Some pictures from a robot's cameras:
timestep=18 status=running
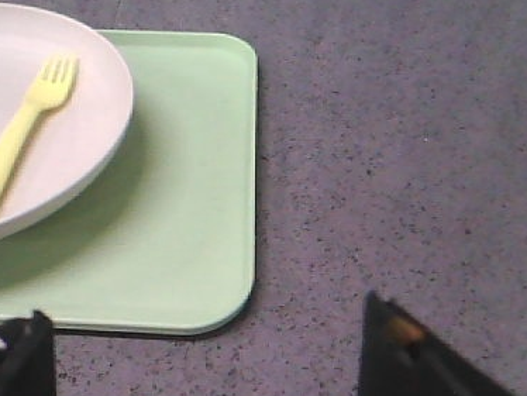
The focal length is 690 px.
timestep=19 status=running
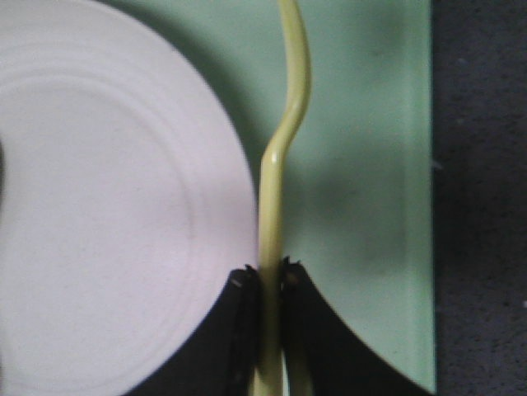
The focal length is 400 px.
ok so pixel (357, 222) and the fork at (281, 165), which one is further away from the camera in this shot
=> pixel (357, 222)
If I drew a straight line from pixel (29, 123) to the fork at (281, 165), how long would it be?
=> about 152 millimetres
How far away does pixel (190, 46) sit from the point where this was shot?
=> about 195 millimetres
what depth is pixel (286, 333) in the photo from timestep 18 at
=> about 348 millimetres
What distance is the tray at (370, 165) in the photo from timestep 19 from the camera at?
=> about 190 millimetres
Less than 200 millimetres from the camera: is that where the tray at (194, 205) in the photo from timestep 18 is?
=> no
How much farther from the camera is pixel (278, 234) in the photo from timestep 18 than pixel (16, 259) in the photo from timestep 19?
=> 184 millimetres
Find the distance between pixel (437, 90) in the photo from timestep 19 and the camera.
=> about 188 millimetres
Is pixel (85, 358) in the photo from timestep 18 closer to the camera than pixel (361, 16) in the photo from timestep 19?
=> no
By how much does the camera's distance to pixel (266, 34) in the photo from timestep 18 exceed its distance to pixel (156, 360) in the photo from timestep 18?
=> about 212 millimetres
